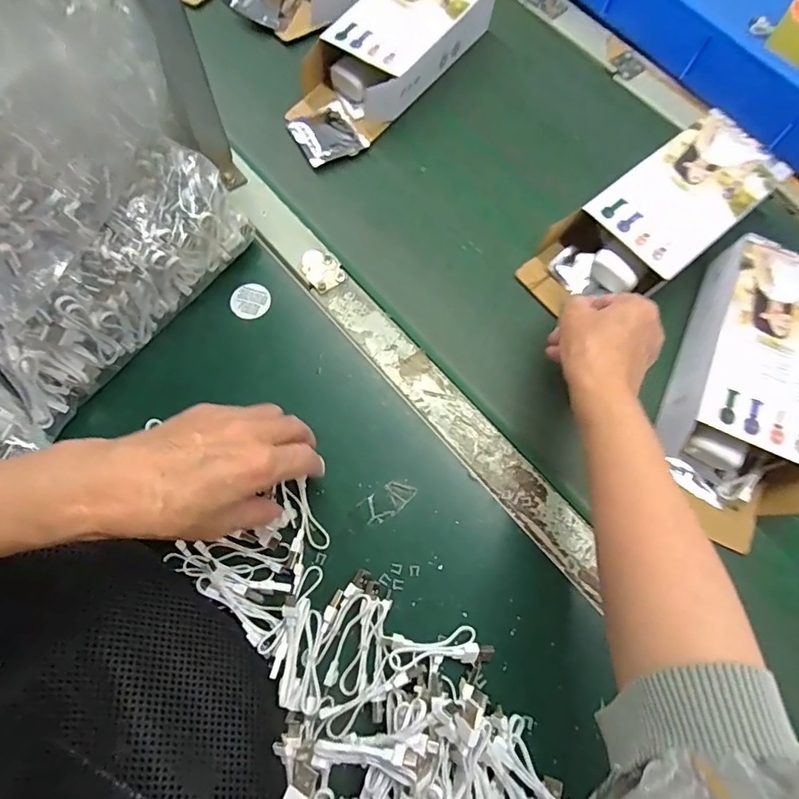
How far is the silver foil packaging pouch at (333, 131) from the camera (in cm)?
49.7
